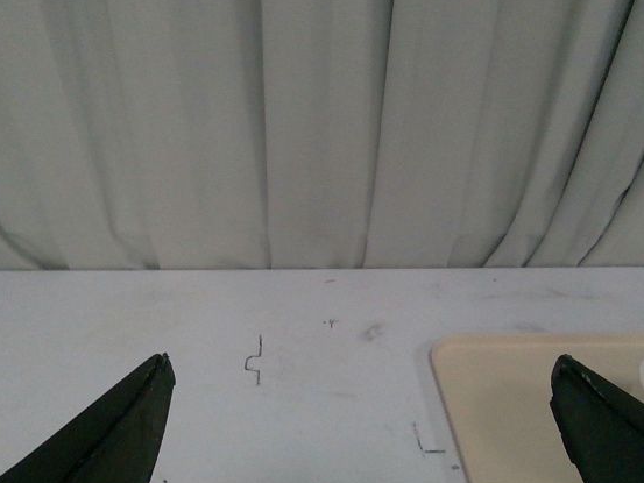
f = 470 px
Order point column 607, row 146 and point column 192, row 5 by distance to the camera: which is closest?
=> I'd say point column 192, row 5.
farther from camera: point column 359, row 272 than point column 326, row 437? True or false?
=> true
At what distance from the camera does point column 368, row 147 appear?
=> It's roughly 49 cm from the lens.
In this photo, does point column 190, row 315 lie less than 120 cm from the point the shot was taken from? True or false?
=> true
Work out how far point column 213, row 1 is from the camera's viewpoint.
=> Around 41 cm.
